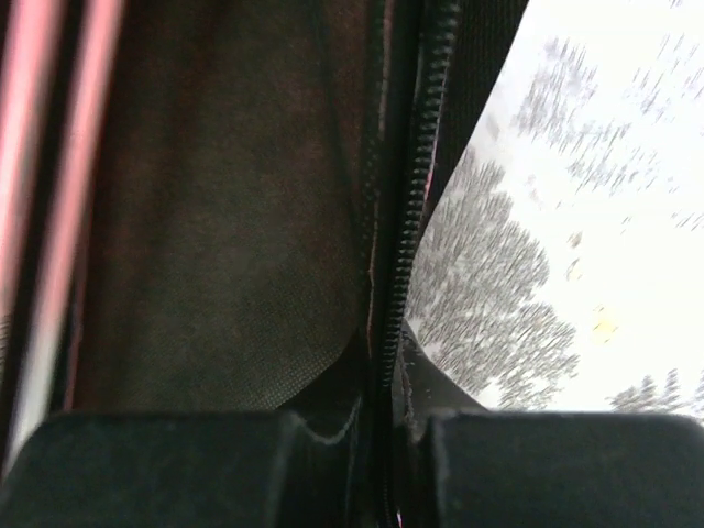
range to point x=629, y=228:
20 cm
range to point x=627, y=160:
20 cm
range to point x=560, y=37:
20 cm
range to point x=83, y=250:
21 cm
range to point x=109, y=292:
21 cm
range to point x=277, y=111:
20 cm
